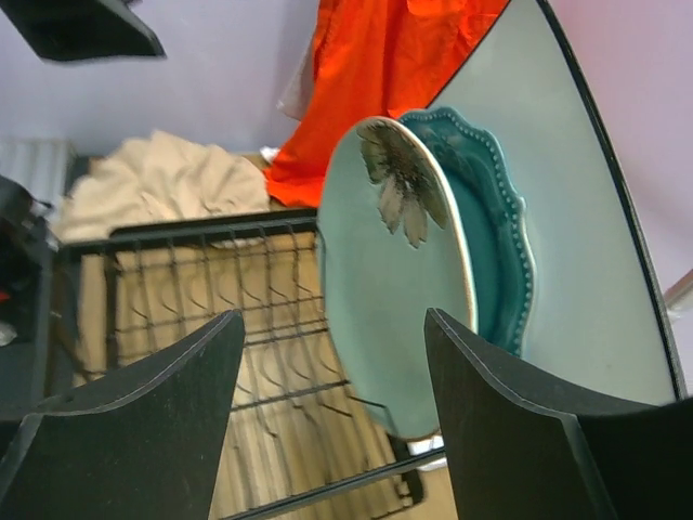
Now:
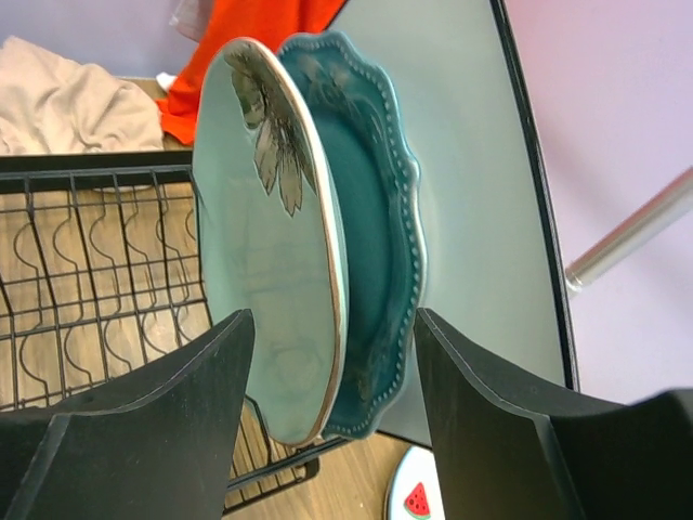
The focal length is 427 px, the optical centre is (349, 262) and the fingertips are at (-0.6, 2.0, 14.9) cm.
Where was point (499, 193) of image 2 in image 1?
[593, 216]
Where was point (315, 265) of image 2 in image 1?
[440, 285]
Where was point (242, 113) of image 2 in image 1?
[367, 172]
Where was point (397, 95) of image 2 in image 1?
[503, 150]
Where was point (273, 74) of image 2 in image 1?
[406, 140]
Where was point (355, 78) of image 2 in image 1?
[465, 139]
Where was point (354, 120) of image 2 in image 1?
[463, 171]
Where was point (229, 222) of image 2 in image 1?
[351, 260]
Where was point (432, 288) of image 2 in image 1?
[541, 296]
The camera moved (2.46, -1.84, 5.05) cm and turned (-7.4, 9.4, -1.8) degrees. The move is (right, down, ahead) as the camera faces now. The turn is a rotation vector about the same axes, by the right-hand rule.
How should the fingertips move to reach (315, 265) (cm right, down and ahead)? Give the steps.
In image 1: (440, 285)
Lens distortion: small
Without the rotation = (440, 285) rotated by (7.4, -9.4, 1.8) degrees = (369, 231)
Parallax in x = 369 - 315 = 54 px
Pixels from centre = 369 - 349 = 20 px
Depth = (focal length * move right - pixels from centre * move ahead) / parallax = (427 * 2.46 - 20 * 5.05) / 54 = (1050.42 - 101) / 54 = 949.42 / 54 = 17.6 cm
Right of the camera = (x - centre x) * depth / focal length = (315 - 349) * 17.6 / 427 = -1.4 cm
Down from the camera = (y - centre y) * depth / focal length = (265 - 262) * 17.6 / 427 = 0.1 cm
From the fingertips = (right, down, depth) - fingertips = (-1.4, 0.1, 17.6) - (-0.6, 2.0, 14.9) = (-0.8, -1.9, 2.7) cm
Between the fingers? no
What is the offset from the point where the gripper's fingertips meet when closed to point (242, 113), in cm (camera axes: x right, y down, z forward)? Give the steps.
In image 1: (367, 172)
Lens distortion: small
Without the rotation = (367, 172) rotated by (7.4, -9.4, 1.8) degrees = (300, 111)
Parallax in x = 300 - 242 = 58 px
Pixels from centre = 300 - 349 = -49 px
Depth = (focal length * move right - pixels from centre * move ahead) / parallax = (427 * 2.46 - (-49) * 5.05) / 58 = (1050.42 - (-247.45)) / 58 = 1297.87 / 58 = 22.4 cm
Right of the camera = (x - centre x) * depth / focal length = (242 - 349) * 22.4 / 427 = -5.6 cm
Down from the camera = (y - centre y) * depth / focal length = (113 - 262) * 22.4 / 427 = -7.8 cm
From the fingertips = (right, down, depth) - fingertips = (-5.6, -7.8, 22.4) - (-0.6, 2.0, 14.9) = (-5.0, -9.8, 7.5) cm
Between the fingers? no
